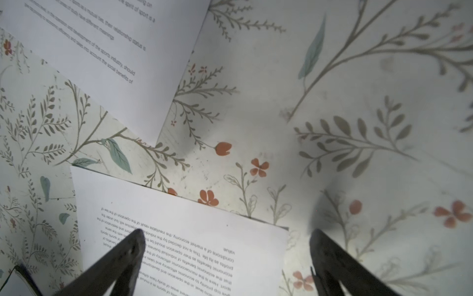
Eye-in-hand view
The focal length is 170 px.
What offset, measured in the gripper's frame, separates the fingertips from the page at (214, 253) in mm? A rough figure will do. Answer: left 9 mm, down 41 mm and forward 18 mm
